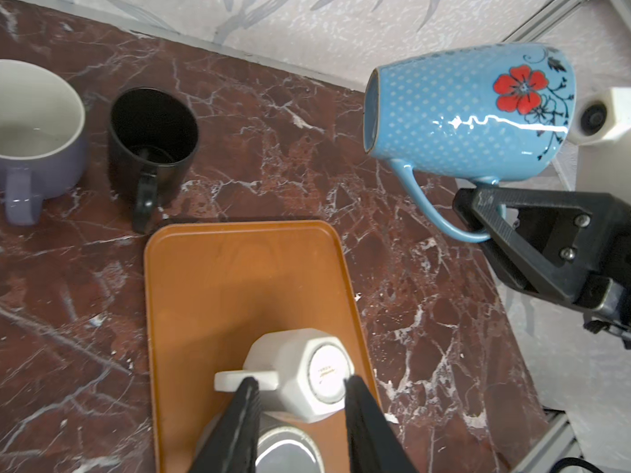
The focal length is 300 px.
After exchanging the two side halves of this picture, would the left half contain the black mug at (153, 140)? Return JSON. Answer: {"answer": "no"}
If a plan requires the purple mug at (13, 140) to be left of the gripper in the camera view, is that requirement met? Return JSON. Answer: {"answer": "yes"}
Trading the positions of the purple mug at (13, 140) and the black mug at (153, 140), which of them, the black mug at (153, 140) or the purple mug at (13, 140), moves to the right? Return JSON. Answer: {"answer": "the purple mug"}
